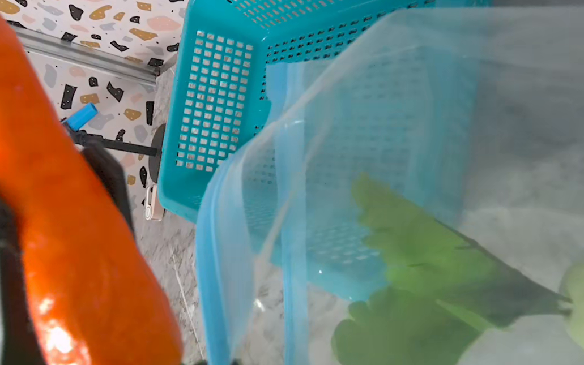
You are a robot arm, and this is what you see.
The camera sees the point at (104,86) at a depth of 79.0 cm.
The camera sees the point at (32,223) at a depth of 8.5 cm.
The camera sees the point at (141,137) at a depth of 84.5 cm.
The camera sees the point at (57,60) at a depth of 72.4 cm.
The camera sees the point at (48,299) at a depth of 8.7 cm.
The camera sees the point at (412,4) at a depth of 34.8 cm.
